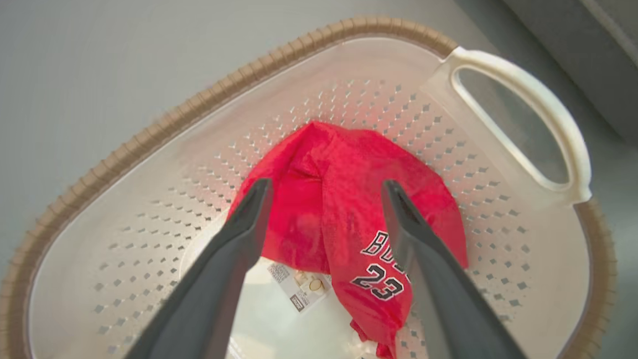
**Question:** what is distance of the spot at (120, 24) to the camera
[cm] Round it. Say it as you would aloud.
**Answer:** thirty-three centimetres

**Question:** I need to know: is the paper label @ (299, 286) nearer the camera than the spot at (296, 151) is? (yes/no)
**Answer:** no

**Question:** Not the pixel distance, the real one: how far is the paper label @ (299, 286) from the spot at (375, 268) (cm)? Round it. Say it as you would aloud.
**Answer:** nine centimetres

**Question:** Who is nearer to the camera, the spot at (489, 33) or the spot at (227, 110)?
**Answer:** the spot at (227, 110)

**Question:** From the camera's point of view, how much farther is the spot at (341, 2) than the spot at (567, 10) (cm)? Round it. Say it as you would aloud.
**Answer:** ten centimetres

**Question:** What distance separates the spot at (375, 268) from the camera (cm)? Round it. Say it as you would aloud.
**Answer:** twenty-four centimetres

